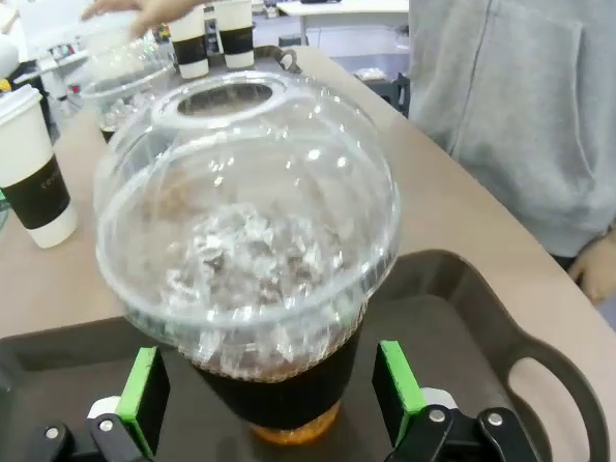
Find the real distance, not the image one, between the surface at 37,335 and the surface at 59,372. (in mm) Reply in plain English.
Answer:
The distance is about 33 mm.
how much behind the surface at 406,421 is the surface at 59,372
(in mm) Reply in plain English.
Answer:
Depth difference is 132 mm.
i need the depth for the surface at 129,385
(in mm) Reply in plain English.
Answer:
98 mm or so.
